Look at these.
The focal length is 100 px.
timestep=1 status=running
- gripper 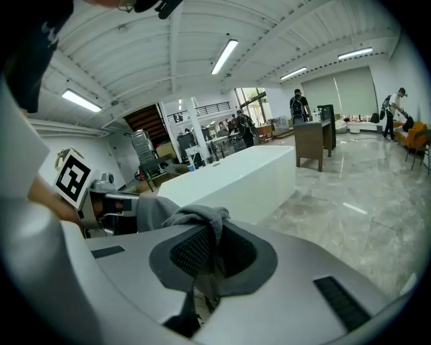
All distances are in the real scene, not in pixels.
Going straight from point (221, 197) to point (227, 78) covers 4.3 meters.
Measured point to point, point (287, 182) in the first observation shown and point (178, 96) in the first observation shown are 3.8 meters apart.
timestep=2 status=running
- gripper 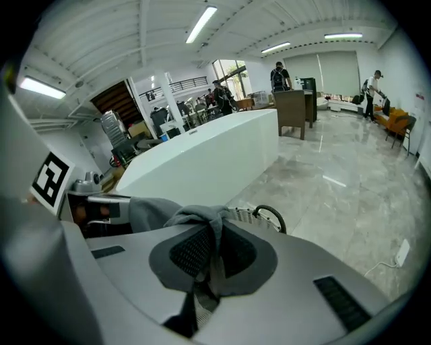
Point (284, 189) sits 0.8 meters from the camera.
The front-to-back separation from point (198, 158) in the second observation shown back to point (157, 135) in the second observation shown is 2.7 meters.
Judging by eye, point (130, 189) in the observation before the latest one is 3.1 meters from the camera.
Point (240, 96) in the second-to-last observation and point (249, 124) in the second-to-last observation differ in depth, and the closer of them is point (249, 124) in the second-to-last observation.
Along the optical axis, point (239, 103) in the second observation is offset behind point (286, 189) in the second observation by 2.8 meters.
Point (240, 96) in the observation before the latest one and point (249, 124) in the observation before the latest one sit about 3.2 meters from each other.
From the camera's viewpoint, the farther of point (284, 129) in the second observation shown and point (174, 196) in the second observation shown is point (284, 129) in the second observation shown.
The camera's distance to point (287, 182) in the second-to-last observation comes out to 1.0 meters.
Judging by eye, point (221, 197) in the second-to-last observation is 0.7 meters from the camera.
